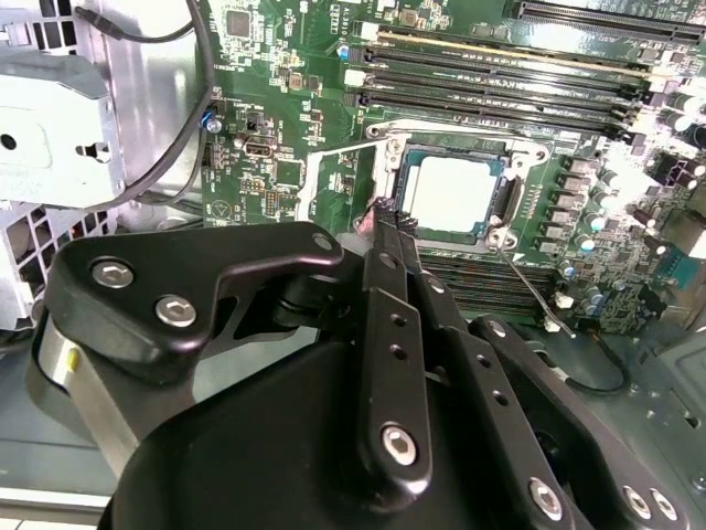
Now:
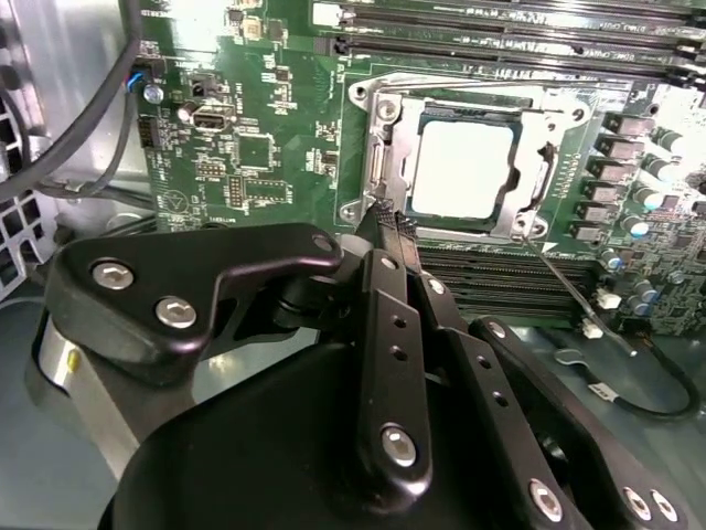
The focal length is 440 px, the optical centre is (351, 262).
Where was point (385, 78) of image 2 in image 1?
[394, 123]
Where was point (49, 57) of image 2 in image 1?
[130, 92]
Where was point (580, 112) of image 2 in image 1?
[542, 153]
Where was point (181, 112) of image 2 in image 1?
[236, 141]
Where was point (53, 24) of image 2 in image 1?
[138, 67]
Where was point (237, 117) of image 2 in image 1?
[278, 146]
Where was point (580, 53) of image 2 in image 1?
[541, 111]
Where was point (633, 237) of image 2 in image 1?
[584, 252]
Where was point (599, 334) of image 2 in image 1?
[556, 328]
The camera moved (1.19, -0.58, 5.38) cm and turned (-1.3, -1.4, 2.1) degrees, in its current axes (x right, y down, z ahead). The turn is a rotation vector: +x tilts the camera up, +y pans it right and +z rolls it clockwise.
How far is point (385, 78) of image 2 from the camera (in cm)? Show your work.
Match in image 1: (394, 123)
Lens distortion: small
Without the rotation = (394, 123) rotated by (1.3, 1.4, -2.1) degrees = (400, 110)
Shift in y = 110 - 78 = 32 px
Pixels from centre = 110 - 262 = -152 px
Depth = (focal length × move down - pixels from centre × move ahead) / shift = (440 × (-0.58) - (-152) × 5.38) / 32 = (-255.2 - (-817.76)) / 32 = 562.56 / 32 = 17.6 cm
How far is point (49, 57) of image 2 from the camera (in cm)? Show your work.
Match in image 1: (130, 92)
Lens distortion: small
Without the rotation = (130, 92) rotated by (1.3, 1.4, -2.1) degrees = (135, 91)
Shift in x = 135 - 49 = 86 px
Pixels from centre = 135 - 351 = -216 px
Depth = (focal length × move right - pixels from centre × move ahead) / shift = (440 × 1.19 - (-216) × 5.38) / 86 = (523.6 - (-1162.08)) / 86 = 1685.68 / 86 = 19.6 cm
